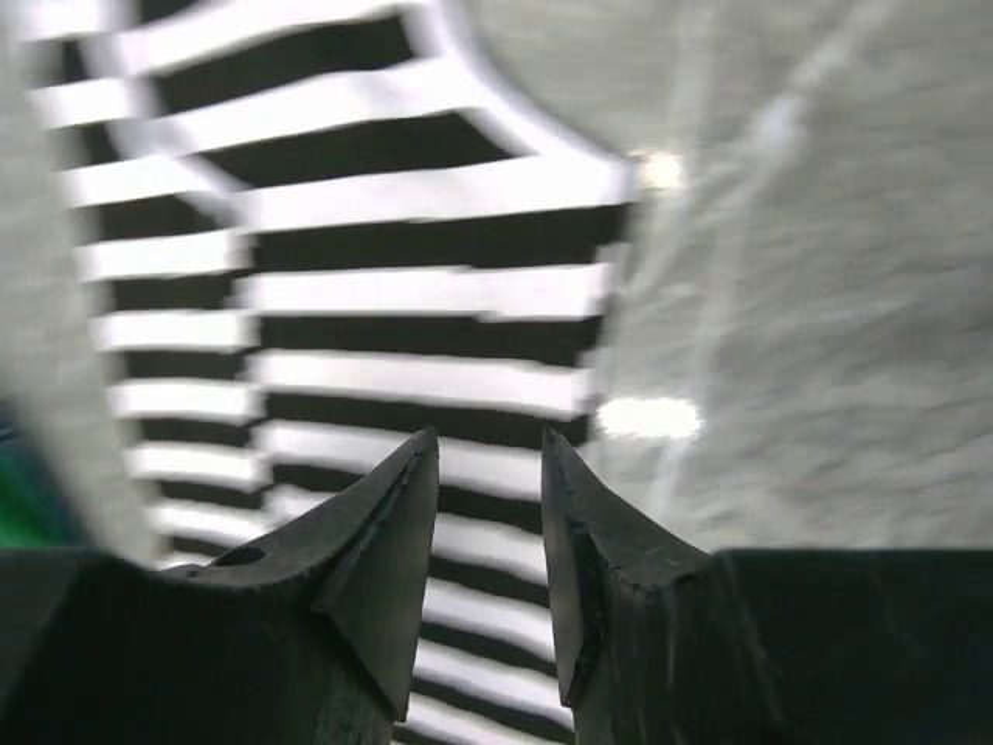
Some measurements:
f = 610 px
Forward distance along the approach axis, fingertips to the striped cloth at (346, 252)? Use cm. 12.2 cm
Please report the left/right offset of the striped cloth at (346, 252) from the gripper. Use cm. left by 6.4 cm
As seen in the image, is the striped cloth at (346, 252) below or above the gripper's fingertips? above
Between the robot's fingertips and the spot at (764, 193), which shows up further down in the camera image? the robot's fingertips
